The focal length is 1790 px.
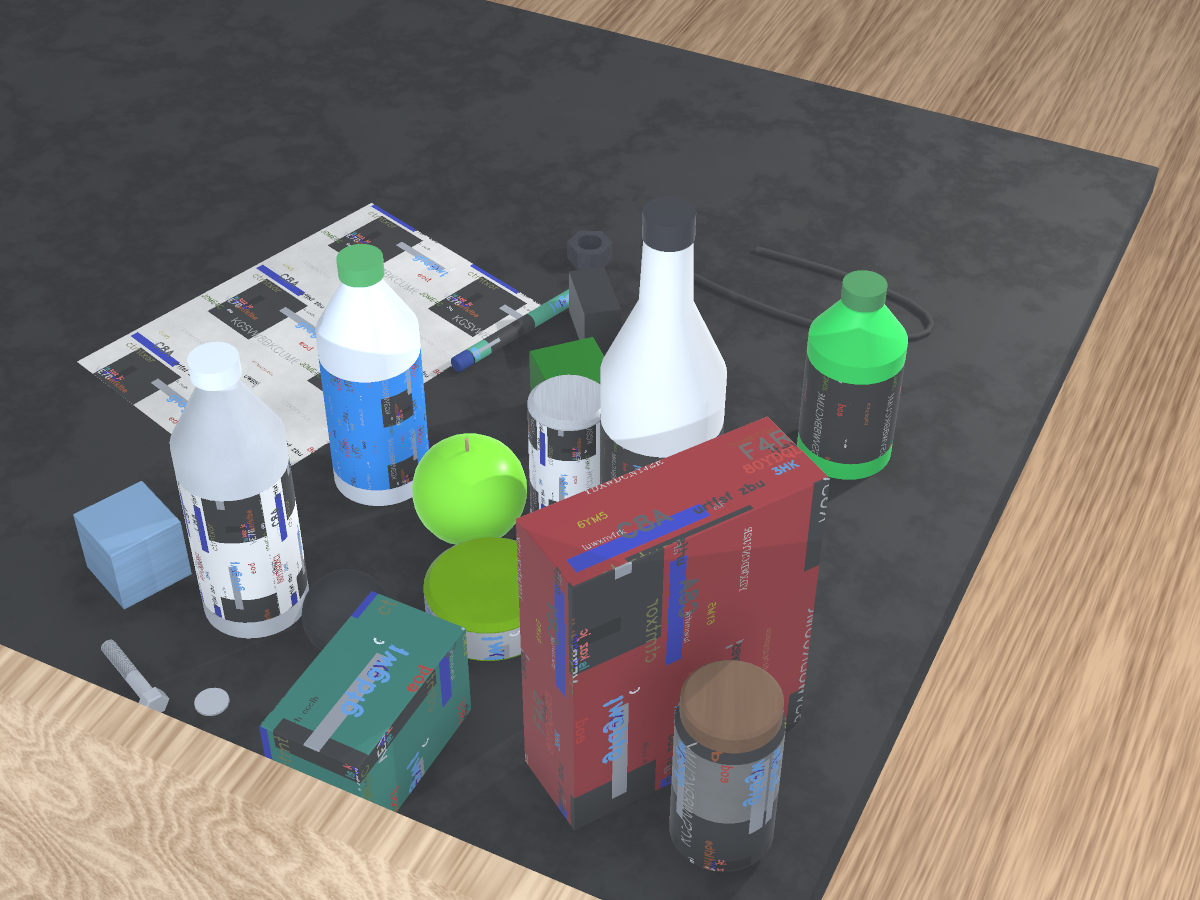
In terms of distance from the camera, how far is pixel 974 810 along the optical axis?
1.815 meters

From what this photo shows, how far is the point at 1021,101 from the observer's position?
2827 millimetres

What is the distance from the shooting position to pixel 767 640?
104.0 centimetres

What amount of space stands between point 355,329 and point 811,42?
6.434 feet

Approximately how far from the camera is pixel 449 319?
4.634 feet

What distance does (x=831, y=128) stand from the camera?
1623mm

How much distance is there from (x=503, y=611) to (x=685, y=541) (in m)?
0.227

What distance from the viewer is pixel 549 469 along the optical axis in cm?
114.7

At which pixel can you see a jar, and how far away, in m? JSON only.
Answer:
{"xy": [726, 765], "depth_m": 0.960}

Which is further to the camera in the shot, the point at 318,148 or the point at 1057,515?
the point at 1057,515

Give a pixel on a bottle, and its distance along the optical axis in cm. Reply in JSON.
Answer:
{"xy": [853, 381], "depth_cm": 121.7}

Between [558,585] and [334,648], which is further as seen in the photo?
[334,648]

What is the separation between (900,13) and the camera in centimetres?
303.5

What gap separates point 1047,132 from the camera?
276.0cm

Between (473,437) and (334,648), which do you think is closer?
(334,648)

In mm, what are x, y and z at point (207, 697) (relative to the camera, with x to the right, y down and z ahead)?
(-246, 155, 1124)

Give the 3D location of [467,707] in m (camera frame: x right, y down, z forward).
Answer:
(-0.082, 0.160, 1.112)

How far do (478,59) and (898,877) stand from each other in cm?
89.2

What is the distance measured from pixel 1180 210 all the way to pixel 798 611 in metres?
1.783
